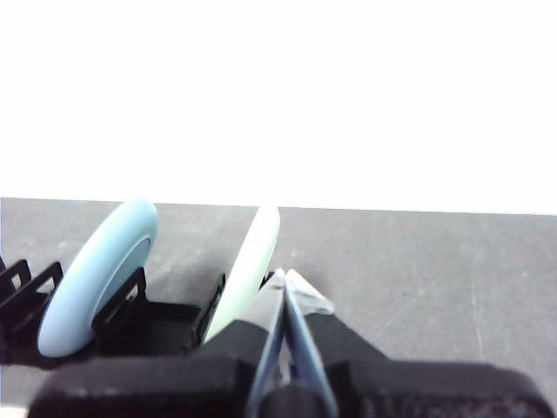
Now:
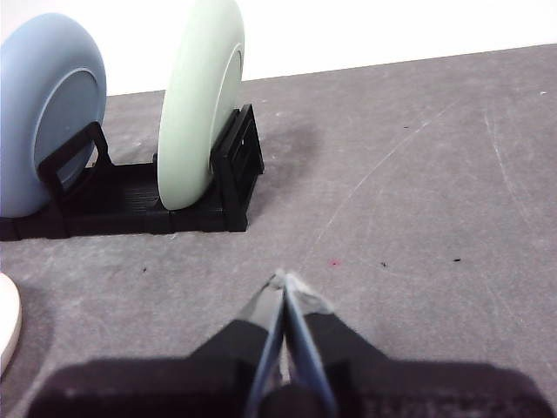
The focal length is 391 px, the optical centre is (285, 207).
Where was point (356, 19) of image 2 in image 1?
[368, 172]
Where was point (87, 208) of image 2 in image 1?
[122, 345]
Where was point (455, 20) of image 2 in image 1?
[454, 184]
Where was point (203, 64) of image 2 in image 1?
[250, 278]
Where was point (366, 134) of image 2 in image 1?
[369, 295]
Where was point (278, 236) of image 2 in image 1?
hidden
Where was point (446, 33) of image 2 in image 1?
[446, 193]
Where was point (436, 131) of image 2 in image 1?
[430, 304]
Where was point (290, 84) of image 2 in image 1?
[306, 219]
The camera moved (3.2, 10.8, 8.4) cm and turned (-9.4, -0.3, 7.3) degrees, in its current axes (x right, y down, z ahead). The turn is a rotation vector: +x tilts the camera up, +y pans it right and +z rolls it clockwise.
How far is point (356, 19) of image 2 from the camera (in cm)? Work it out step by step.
Same point in image 1: (368, 172)
Lens distortion: small
Corrected for the turn = (368, 172) rotated by (9.4, 0.3, -7.3) degrees = (363, 95)
Shift in y = 95 - 19 = 76 px
Pixels from centre = 95 - 207 = -112 px
Depth = (focal length · move down - pixels from centre · move ahead) / shift = (391 · 10.8 - (-112) · 8.4) / 76 = (4222.8 - (-940.8)) / 76 = 5163.6 / 76 = 67.9 cm
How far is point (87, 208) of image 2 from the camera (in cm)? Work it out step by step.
Same point in image 1: (122, 345)
Lens distortion: small
Corrected for the turn = (122, 345) rotated by (9.4, 0.3, -7.3) degrees = (146, 294)
Shift in y = 294 - 208 = 86 px
Pixels from centre = 294 - 207 = 87 px
Depth = (focal length · move down - pixels from centre · move ahead) / shift = (391 · 10.8 - 87 · 8.4) / 86 = (4222.8 - 730.8) / 86 = 3492 / 86 = 40.6 cm
